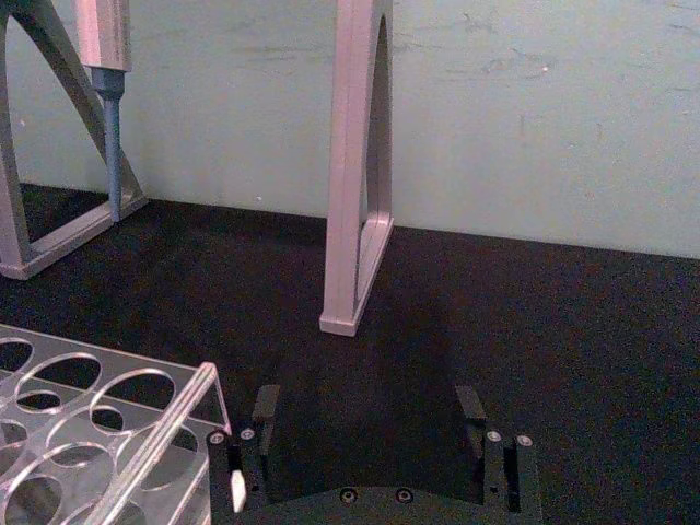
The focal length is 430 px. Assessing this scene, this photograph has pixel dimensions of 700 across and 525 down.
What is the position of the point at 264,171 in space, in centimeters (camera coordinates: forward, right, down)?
(45.9, -8.9, -9.8)

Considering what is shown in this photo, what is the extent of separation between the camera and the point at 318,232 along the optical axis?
434 millimetres

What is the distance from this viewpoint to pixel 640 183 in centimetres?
37.2

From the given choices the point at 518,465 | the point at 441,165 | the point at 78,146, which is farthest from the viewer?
the point at 78,146

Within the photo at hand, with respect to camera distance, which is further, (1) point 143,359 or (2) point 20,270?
(2) point 20,270

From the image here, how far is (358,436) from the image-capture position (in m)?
0.23

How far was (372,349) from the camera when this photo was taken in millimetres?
292

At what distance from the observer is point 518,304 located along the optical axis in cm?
33.3

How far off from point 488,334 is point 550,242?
166mm

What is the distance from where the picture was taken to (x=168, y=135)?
0.46m

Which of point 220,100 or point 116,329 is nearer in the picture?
point 116,329

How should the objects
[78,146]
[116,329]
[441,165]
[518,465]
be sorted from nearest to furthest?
[518,465]
[116,329]
[441,165]
[78,146]

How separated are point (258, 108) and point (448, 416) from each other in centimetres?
33.3

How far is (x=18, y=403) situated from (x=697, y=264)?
49.7cm

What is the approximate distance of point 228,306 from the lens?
331 millimetres

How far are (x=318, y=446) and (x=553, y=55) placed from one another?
33.8 cm

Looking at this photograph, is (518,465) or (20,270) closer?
(518,465)

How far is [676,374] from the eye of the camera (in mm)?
270

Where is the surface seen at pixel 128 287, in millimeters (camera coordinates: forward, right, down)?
(352, -180, 20)

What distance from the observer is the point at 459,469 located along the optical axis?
8.63 inches

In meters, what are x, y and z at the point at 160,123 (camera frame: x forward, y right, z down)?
(0.457, -0.200, -0.150)

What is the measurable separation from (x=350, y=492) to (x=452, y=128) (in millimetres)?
347

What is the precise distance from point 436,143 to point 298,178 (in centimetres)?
14.8
